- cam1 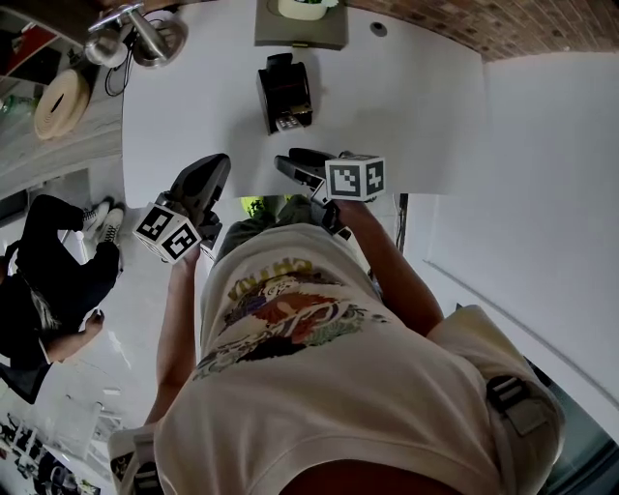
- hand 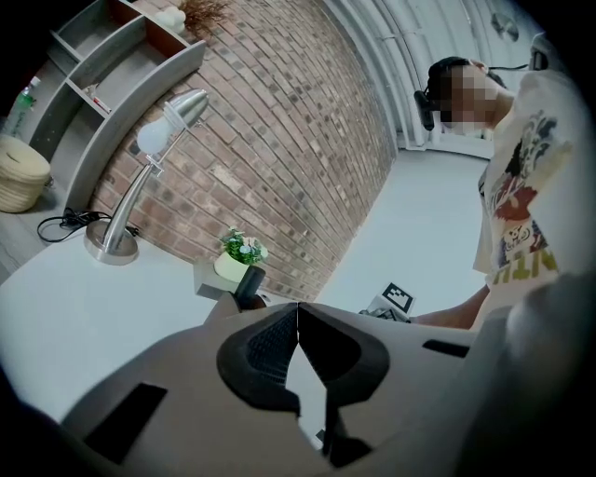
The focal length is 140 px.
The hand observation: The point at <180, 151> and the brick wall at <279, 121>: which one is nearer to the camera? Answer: The point at <180, 151>.
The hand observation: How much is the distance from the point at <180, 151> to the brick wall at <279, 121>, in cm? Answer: 40.5 centimeters.
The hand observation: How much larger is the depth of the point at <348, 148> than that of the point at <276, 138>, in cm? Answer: 28.0 centimeters.
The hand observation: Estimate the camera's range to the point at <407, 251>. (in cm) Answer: 90.9 centimeters.
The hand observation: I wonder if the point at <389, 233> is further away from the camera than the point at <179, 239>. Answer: Yes.
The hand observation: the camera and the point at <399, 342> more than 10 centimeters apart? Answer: No.
